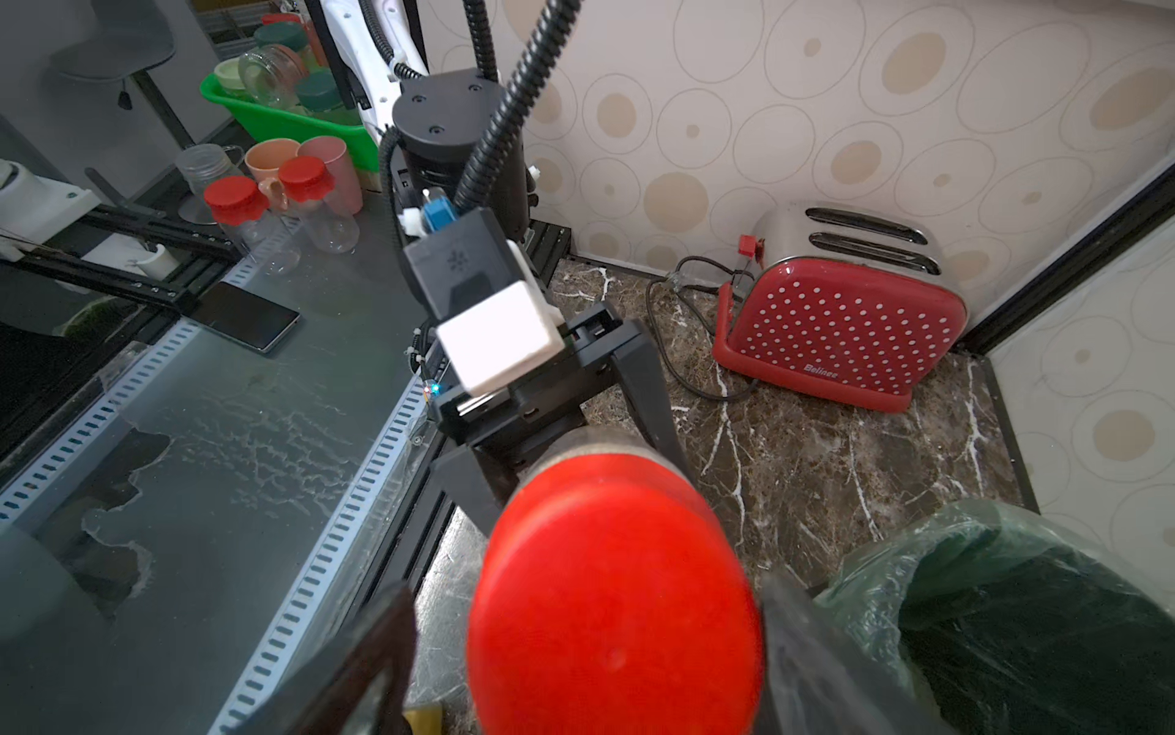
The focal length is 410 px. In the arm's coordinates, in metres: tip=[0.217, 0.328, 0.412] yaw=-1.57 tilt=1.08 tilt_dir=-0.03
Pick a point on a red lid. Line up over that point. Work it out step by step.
Red lid: pixel (614, 610)
Going straight down, the gripper lands at: (587, 599)
Gap right in the image: about 0.004 m
Gap up in the image: about -0.004 m
Image right, in the arm's axes = (cos(yaw), sin(yaw)) = (cos(-1.57), sin(-1.57)) = (0.001, -1.000)
Image up, in the arm's axes = (-sin(yaw), cos(yaw)) = (1.000, 0.001)
Move = gap right * image right + gap up * image up = 0.004 * (0.001, -1.000) + (-0.004) * (1.000, 0.001) = (-0.004, -0.004) m
New position = tip + move = (0.217, 0.328) + (-0.004, -0.004) = (0.213, 0.324) m
Length of the move = sqrt((-0.004)^2 + (-0.004)^2) = 0.006 m
Lined up already (within 0.02 m)? 0.006 < 0.02, so yes
